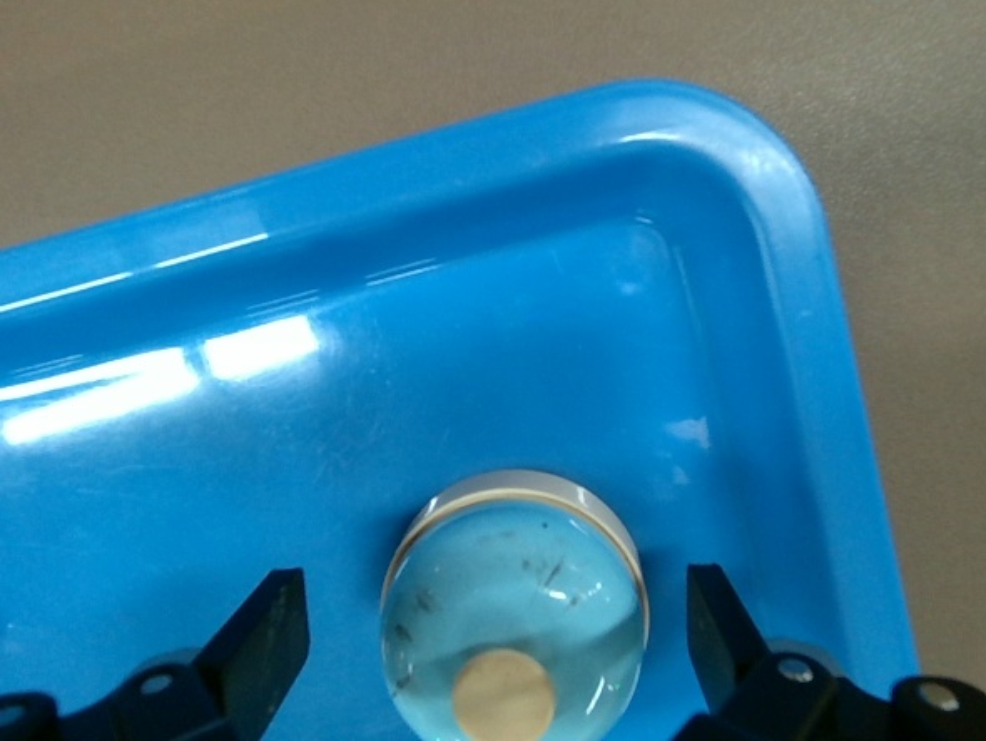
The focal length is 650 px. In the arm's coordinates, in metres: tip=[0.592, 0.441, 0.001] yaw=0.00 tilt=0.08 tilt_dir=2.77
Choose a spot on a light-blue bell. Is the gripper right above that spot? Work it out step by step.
Light-blue bell: at (513, 608)
Going straight down, the gripper lands at: (495, 577)
Error right in the image ≈ 0.008 m
Error up in the image ≈ 0.009 m (measured parallel to the ground, though from here the point appears below the landing spot)
Image right, in the arm's axes = (cos(yaw), sin(yaw)) = (cos(0.00), sin(0.00)) = (1.000, 0.000)
Image up, in the arm's axes = (-sin(yaw), cos(yaw)) = (0.000, 1.000)
Move = error right × image right + error up × image up = 0.008 × (1.000, 0.000) + 0.009 × (0.000, 1.000) = (0.008, 0.009) m
New position = tip + move = (0.592, 0.441) + (0.008, 0.009) = (0.600, 0.450) m
Length of the move = √(0.008² + 0.009²) = 0.012 m
Lined up (within 0.02 m)? 0.012 < 0.02, so yes
